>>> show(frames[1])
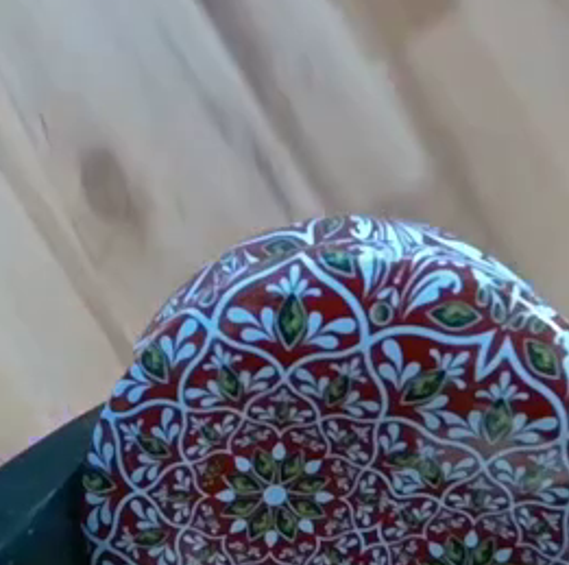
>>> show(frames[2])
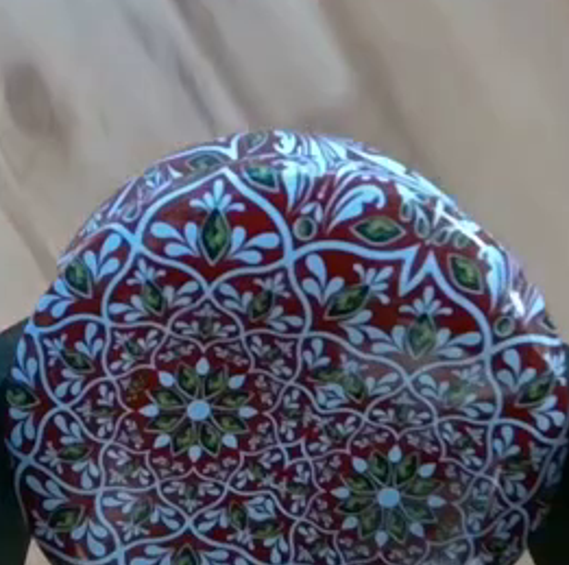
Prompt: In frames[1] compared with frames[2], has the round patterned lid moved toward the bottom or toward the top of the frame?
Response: Toward the bottom.

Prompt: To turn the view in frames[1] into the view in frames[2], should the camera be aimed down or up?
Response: Down.

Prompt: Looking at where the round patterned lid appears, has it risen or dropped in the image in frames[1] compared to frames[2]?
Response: Dropped.

